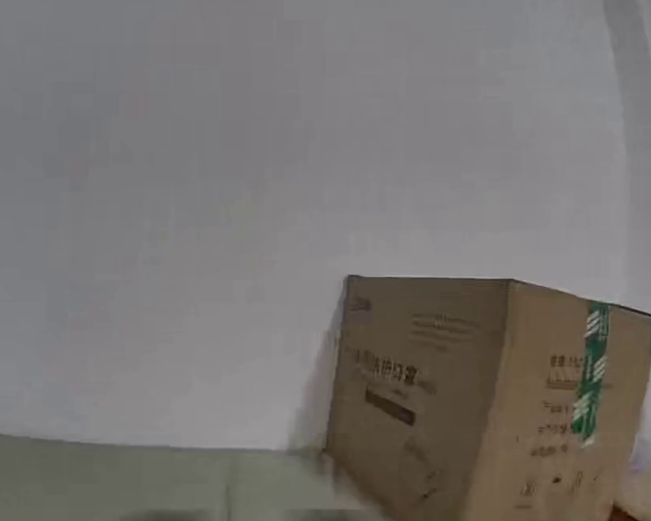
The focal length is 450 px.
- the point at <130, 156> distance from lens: 102.6 cm
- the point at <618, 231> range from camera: 176.6 cm
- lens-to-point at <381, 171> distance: 128.4 cm
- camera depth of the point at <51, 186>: 94.7 cm
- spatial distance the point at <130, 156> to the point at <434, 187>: 86.4 cm
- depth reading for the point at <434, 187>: 135.3 cm
